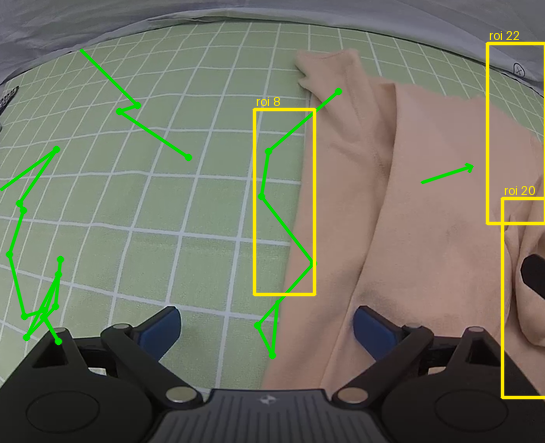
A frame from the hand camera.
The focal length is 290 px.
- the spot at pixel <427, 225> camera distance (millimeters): 144
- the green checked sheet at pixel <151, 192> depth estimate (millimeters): 198
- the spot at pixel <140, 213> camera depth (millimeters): 190
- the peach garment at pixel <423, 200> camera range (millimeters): 149
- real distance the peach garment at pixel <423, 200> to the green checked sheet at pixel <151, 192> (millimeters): 180
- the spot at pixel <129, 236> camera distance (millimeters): 181
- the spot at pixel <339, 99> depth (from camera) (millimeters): 209
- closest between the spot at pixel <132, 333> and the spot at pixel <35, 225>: spot at pixel <132, 333>
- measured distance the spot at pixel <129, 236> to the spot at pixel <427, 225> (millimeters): 187
